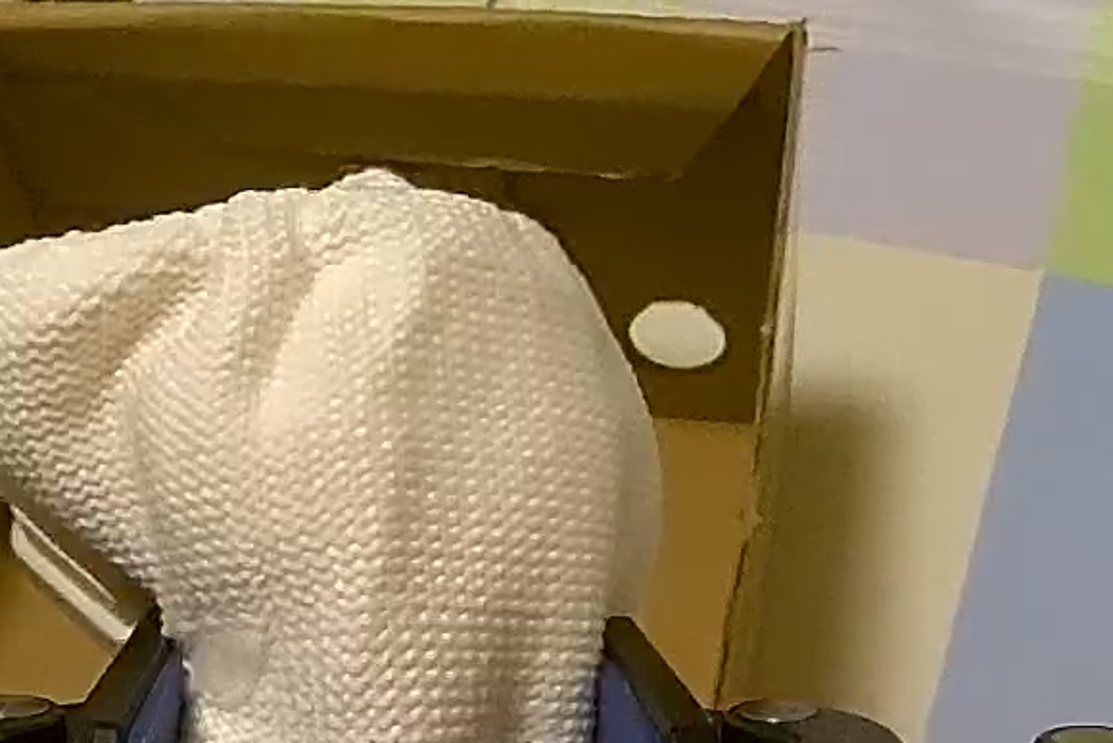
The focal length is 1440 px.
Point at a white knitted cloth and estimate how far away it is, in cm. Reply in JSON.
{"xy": [336, 513], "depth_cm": 11.8}
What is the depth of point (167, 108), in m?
0.350
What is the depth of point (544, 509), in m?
0.124
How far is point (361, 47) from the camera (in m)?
0.319
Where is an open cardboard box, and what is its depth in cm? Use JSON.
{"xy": [10, 110], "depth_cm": 36.7}
